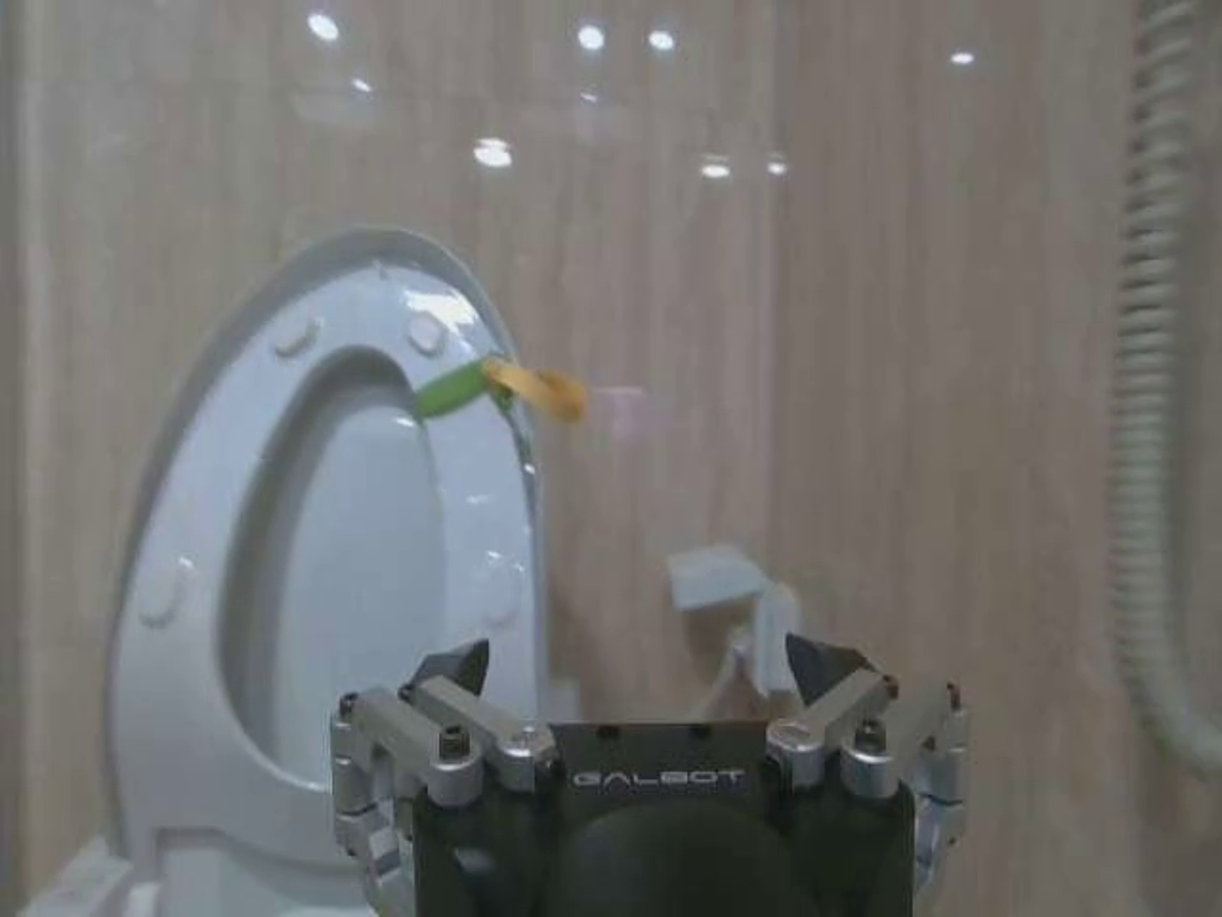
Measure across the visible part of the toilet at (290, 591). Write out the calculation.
Actual size ≈ 38.6 cm
Edge pixels: (129, 549), (544, 659)
Size in pixels = √((544 − 129)² + (659 − 549)²) = 429 px
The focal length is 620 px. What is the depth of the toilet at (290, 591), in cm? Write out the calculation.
Depth = focal length × actual size ÷ size in pixels = 620 × 38.6 ÷ 429 = 55.8 cm
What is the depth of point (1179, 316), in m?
0.251
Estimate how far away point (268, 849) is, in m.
0.517
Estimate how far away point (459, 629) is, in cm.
53.8
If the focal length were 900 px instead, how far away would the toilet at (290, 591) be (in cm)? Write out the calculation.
Depth = focal length × actual size ÷ size in pixels = 900 × 38.6 ÷ 429 = 81.0 cm
